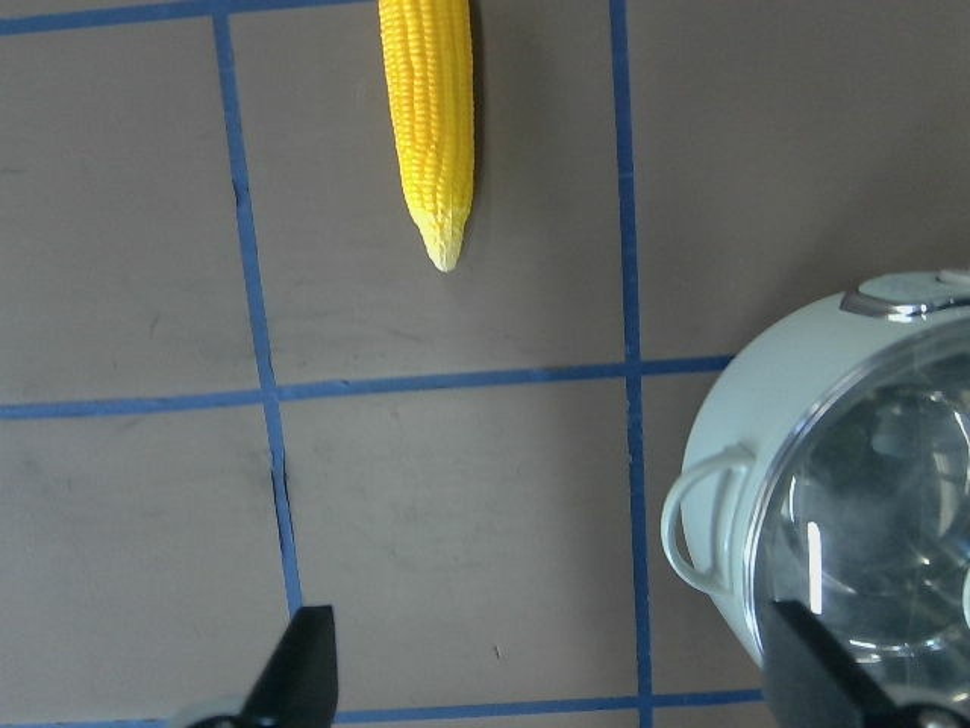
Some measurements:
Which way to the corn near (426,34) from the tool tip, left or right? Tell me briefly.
Left, I think.
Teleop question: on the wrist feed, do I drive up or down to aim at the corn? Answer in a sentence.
That's a move up.
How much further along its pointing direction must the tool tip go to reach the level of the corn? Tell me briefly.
Something like 24.8 centimetres.
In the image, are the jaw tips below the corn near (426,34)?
Yes.
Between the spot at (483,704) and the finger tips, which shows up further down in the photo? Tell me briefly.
The spot at (483,704) is further down in the photo.
